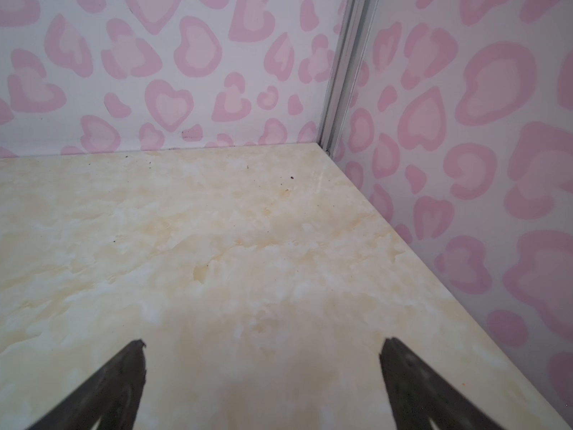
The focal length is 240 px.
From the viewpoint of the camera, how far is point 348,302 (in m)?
0.233

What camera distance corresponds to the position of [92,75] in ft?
1.040

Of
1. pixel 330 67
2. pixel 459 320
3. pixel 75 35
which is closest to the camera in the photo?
pixel 459 320

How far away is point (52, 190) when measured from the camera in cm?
27.4

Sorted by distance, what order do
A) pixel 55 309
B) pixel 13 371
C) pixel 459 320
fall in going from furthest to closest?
pixel 459 320 → pixel 55 309 → pixel 13 371

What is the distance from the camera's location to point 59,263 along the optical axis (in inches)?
8.14

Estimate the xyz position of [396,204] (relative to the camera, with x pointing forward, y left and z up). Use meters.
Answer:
(0.388, -0.166, 0.015)

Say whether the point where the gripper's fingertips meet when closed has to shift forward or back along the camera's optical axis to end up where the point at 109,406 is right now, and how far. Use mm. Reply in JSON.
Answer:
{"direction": "back", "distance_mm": 26}

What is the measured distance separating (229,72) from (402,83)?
0.847 ft

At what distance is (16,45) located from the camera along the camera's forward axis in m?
0.273

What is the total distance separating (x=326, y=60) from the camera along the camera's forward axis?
428 mm

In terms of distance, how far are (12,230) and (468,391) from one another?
1.436 feet

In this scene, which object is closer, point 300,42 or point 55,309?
point 55,309

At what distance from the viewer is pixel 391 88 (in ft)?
1.224

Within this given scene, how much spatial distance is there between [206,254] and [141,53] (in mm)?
295

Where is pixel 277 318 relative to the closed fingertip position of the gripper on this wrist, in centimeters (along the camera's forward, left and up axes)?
(11.4, -0.2, -3.3)

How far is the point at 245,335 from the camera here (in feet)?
0.630

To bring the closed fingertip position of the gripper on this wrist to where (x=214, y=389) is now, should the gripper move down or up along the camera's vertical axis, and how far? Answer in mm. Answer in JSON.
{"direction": "down", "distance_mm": 63}

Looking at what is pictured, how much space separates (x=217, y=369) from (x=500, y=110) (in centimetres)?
34.4

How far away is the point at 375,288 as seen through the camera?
249mm

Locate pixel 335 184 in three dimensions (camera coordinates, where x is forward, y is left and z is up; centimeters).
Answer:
(37.7, -7.3, 4.3)

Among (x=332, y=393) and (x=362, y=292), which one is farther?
(x=362, y=292)

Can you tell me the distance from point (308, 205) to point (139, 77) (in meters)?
0.307

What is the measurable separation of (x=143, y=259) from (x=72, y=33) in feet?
0.993

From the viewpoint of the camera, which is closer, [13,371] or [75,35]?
[13,371]

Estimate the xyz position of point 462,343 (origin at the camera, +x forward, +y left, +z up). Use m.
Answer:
(0.222, -0.150, -0.103)

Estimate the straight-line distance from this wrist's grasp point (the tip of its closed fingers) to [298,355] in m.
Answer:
0.111
